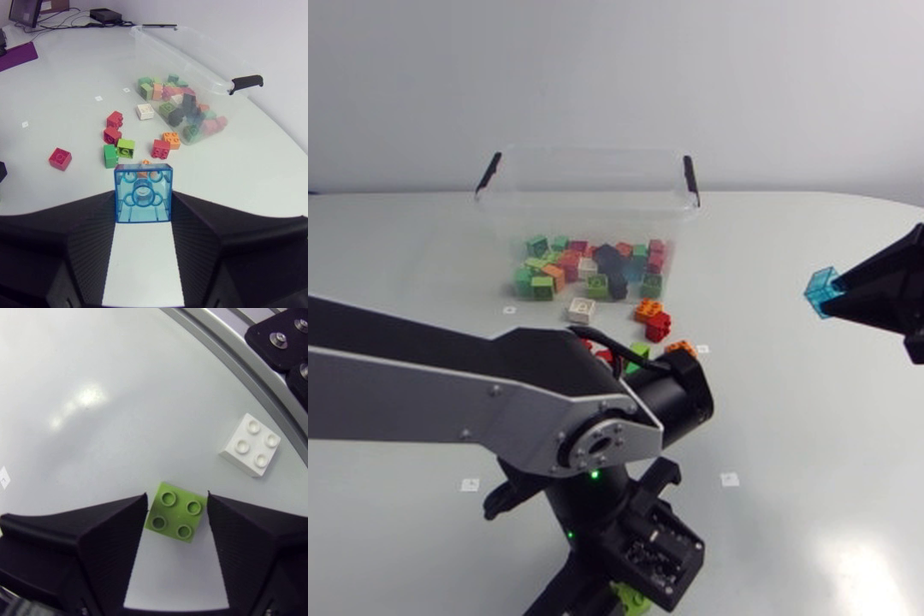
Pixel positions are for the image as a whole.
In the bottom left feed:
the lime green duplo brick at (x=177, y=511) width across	3 cm
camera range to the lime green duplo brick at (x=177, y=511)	12 cm
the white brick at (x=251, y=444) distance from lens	12 cm
